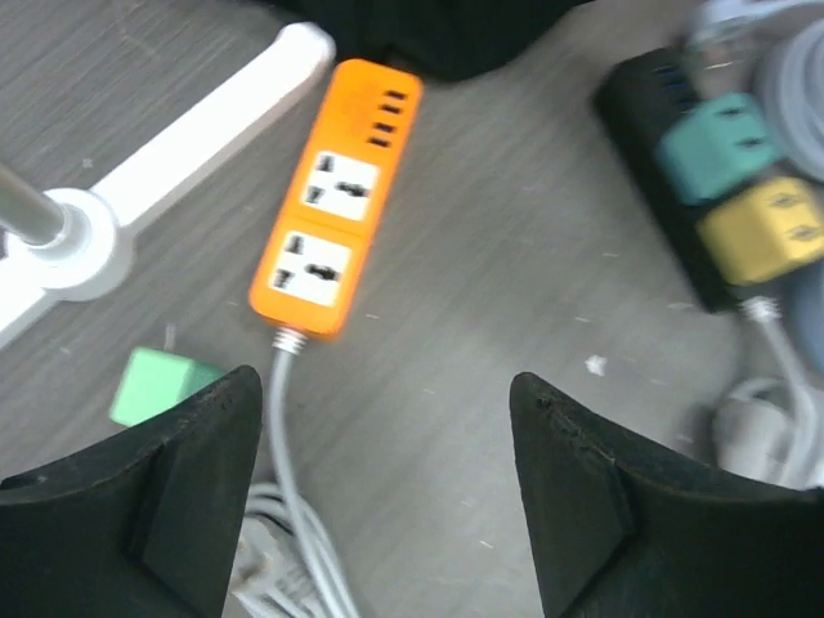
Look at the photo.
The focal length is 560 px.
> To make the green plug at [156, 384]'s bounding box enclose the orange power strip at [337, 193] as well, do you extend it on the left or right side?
right
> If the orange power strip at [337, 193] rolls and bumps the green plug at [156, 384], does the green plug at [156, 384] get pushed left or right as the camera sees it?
left
